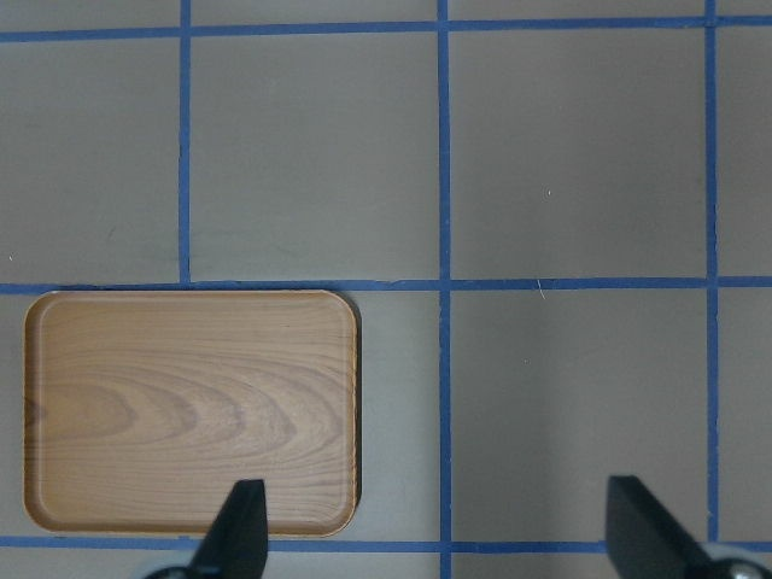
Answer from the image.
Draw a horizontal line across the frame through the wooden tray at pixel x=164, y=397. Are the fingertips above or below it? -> In the frame, the fingertips are below the wooden tray at pixel x=164, y=397.
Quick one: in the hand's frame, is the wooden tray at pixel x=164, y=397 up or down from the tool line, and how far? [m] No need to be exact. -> Move 0.08m down.
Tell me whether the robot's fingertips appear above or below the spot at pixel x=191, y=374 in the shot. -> In the shot, the robot's fingertips are below the spot at pixel x=191, y=374.
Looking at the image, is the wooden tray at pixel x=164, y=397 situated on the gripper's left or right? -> My answer: left.
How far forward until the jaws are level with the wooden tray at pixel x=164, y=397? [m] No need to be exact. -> Something like 0.35m.
